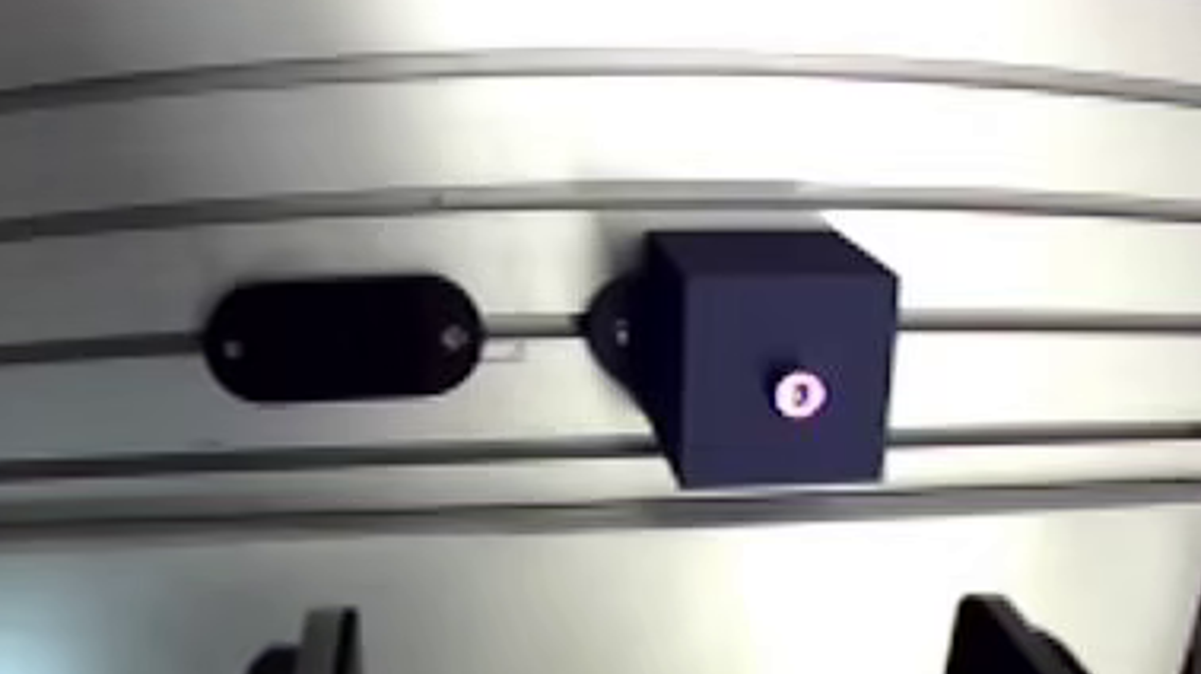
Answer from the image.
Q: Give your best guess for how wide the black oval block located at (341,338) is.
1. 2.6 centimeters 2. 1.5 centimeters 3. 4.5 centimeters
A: 3.
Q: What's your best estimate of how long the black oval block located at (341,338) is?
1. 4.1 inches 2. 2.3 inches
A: 1.
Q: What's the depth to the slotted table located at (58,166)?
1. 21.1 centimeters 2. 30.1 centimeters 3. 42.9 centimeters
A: 3.
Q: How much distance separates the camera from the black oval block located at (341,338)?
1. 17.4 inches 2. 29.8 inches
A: 1.
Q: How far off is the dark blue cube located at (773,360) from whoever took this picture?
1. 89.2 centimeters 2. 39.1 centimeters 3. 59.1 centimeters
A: 2.
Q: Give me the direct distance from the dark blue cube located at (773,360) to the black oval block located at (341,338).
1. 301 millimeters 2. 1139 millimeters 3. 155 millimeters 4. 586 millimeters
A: 3.
